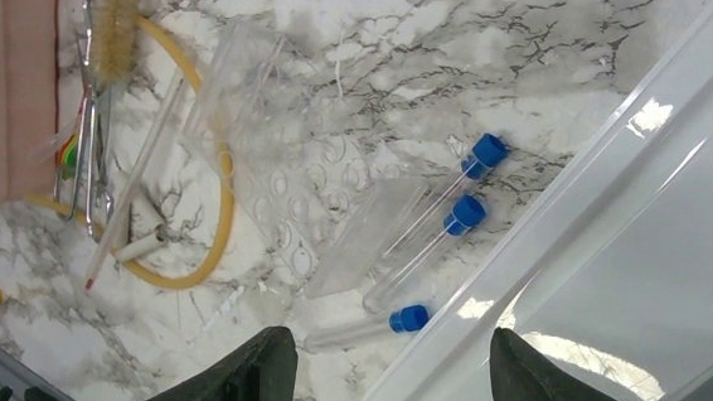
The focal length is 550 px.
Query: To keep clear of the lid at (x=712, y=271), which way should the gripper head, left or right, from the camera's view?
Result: Left.
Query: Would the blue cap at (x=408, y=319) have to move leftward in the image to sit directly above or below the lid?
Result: No.
